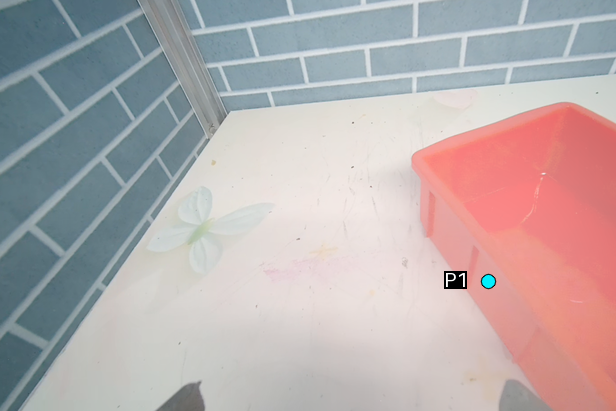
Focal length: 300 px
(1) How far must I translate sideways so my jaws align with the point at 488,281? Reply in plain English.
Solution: Lining my fingers up with the point at 488,281 takes a sideways move of 0.079 meters right.
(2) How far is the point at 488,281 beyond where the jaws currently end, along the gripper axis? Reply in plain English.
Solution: Moving straight along its axis, the tool tip reaches the level of the point at 488,281 after 0.073 meters.
